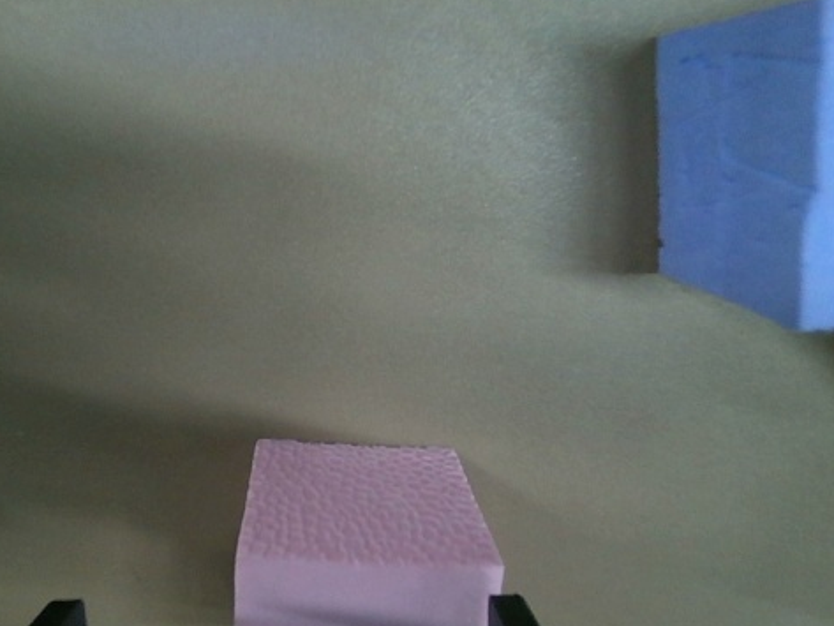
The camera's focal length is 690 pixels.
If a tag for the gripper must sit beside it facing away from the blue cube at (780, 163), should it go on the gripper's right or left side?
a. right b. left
b

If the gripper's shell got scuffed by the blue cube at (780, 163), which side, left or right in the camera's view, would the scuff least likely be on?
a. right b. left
b

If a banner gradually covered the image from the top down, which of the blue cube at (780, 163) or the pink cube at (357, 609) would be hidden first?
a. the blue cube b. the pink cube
a

